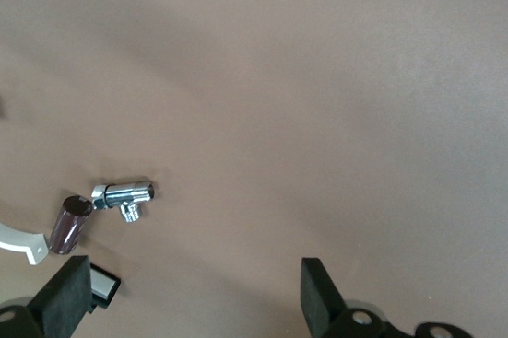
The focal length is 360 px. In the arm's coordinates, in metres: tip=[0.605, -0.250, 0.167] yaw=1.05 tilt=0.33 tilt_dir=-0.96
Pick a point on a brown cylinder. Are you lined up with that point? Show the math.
Brown cylinder: pixel (67, 226)
Going straight down, the gripper lands at: (233, 139)
Gap right in the picture ≈ -0.165 m
Gap up in the picture ≈ -0.091 m
Picture right, in the arm's axes = (cos(yaw), sin(yaw)) = (cos(1.05), sin(1.05)) = (0.498, 0.867)
Picture up, in the arm's axes = (-sin(yaw), cos(yaw)) = (-0.867, 0.498)
Move = gap right × picture right + gap up × picture up = -0.165 × (0.498, 0.867) + (-0.091) × (-0.867, 0.498) = (-0.003, -0.188) m
Target = tip + move = (0.605, -0.250) + (-0.003, -0.188) = (0.602, -0.438) m
Distance to move = √((-0.003)² + (-0.188)²) = 0.188 m
Lined up (within 0.02 m)? 0.188 ≥ 0.02, so no
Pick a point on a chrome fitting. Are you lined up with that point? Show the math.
Chrome fitting: pixel (128, 194)
Going straight down, the gripper lands at: (233, 139)
Gap right in the picture ≈ -0.101 m
Gap up in the picture ≈ -0.055 m
Picture right, in the arm's axes = (cos(yaw), sin(yaw)) = (cos(1.05), sin(1.05)) = (0.498, 0.867)
Picture up, in the arm's axes = (-sin(yaw), cos(yaw)) = (-0.867, 0.498)
Move = gap right × picture right + gap up × picture up = -0.101 × (0.498, 0.867) + (-0.055) × (-0.867, 0.498) = (-0.003, -0.115) m
Target = tip + move = (0.605, -0.250) + (-0.003, -0.115) = (0.602, -0.365) m
Distance to move = √((-0.003)² + (-0.115)²) = 0.115 m
Lined up (within 0.02 m)? 0.115 ≥ 0.02, so no
